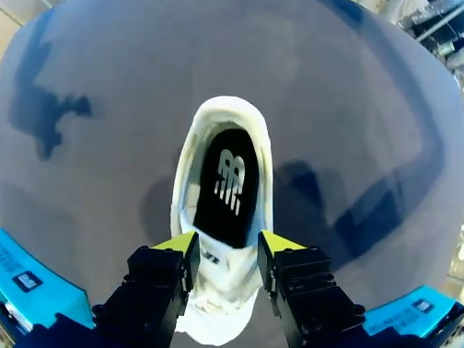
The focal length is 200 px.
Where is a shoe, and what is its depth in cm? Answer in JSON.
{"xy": [222, 196], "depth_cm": 17.9}
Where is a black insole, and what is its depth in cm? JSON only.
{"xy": [229, 173], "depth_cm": 18.2}
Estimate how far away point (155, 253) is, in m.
0.079
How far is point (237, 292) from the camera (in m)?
0.109
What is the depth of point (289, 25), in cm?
24.6
